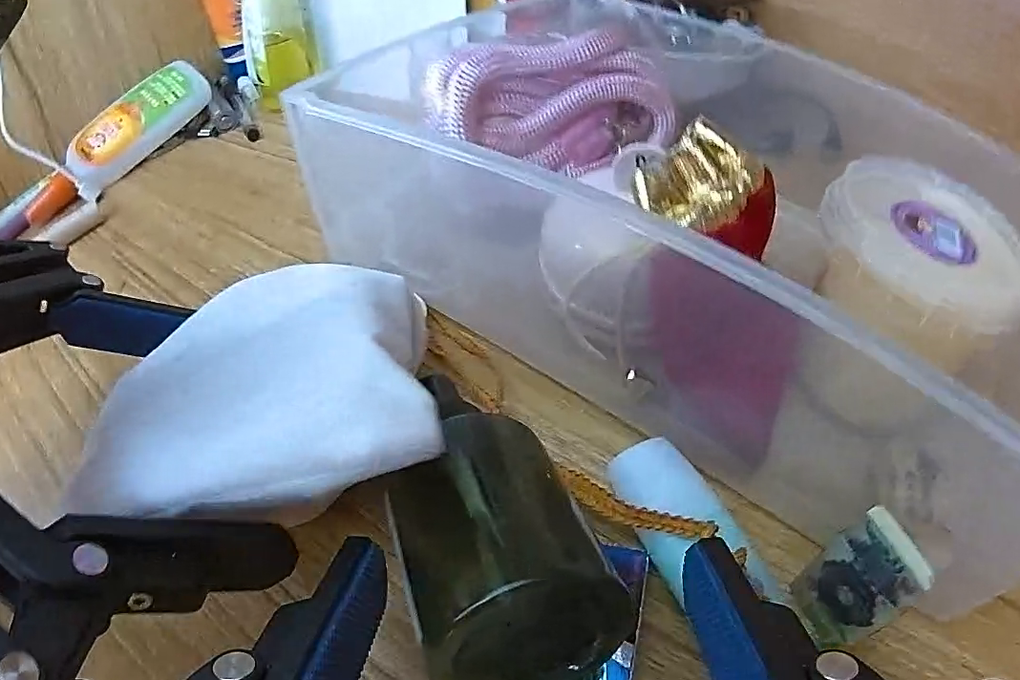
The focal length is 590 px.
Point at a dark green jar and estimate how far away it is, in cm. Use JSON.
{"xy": [521, 611], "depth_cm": 9.5}
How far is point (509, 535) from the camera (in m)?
0.10
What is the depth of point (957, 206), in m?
0.14
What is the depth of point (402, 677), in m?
0.13
